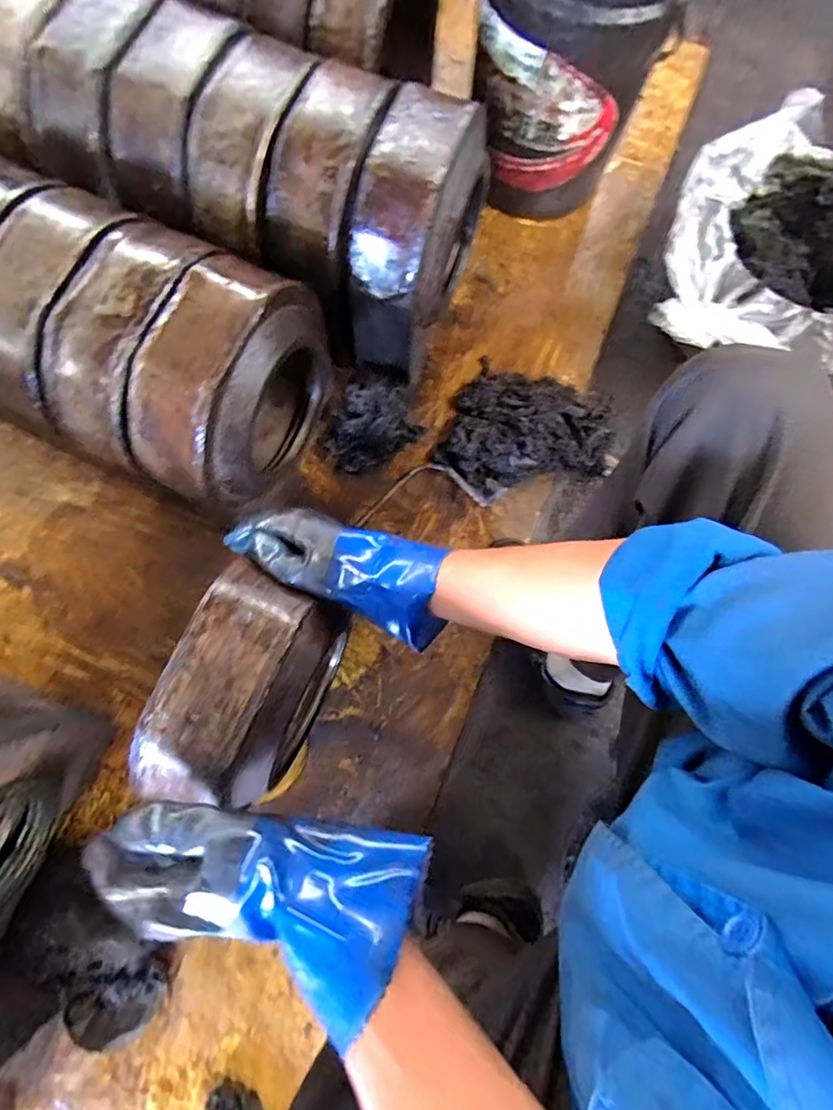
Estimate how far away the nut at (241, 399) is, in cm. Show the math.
Endpoints: (296, 282), (179, 495)
Actual span ~ 30.7 cm
Span in the image = sqrt((296 - 179)**2 + (495 - 282)**2) = 243 px
Focal length ~ 530 px
Depth = focal length * actual span / span in the image = 530 * 30.7 / 243 = 67.0 cm
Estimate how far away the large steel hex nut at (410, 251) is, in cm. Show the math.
Endpoints: (449, 97), (359, 365)
Actual span ~ 39.1 cm
Span in the image = sqrt((449 - 359)**2 + (365 - 97)**2) = 283 px
Depth = focal length * actual span / span in the image = 530 * 39.1 / 283 = 73.2 cm
